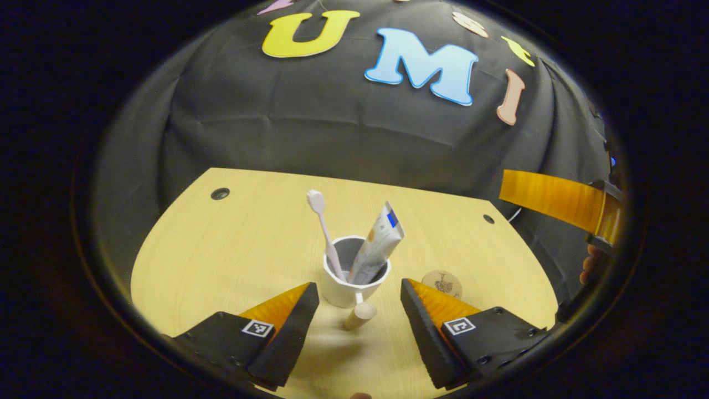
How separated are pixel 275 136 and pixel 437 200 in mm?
663

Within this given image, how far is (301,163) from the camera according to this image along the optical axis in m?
0.620

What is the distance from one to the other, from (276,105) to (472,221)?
846mm

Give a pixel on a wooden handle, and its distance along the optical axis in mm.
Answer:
(360, 316), 153 mm

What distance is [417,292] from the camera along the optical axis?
0.110 meters

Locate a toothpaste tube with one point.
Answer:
(379, 244)

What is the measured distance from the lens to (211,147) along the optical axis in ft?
1.756

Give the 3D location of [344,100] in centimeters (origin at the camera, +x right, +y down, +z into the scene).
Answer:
(-3.8, -39.4, 49.0)

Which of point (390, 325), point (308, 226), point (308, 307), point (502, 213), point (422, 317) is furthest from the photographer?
point (502, 213)

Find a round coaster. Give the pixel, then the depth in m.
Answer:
(442, 283), 0.315 m

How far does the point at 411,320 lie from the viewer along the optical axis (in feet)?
0.308

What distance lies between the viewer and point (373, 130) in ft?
1.833

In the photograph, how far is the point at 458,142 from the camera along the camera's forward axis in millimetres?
580

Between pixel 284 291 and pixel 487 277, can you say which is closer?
pixel 284 291

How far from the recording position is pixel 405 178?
670 millimetres

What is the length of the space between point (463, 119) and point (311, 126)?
0.579 metres

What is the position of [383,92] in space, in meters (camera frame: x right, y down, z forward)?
(0.092, -0.428, 0.475)

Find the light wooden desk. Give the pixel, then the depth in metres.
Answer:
[238, 244], 0.305 metres

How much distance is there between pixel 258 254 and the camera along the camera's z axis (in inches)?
11.86

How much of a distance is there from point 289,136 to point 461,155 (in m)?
0.667

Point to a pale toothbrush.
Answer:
[325,230]

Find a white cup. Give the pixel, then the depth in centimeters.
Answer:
(350, 286), 18.5 centimeters

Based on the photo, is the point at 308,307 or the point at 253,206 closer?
the point at 308,307
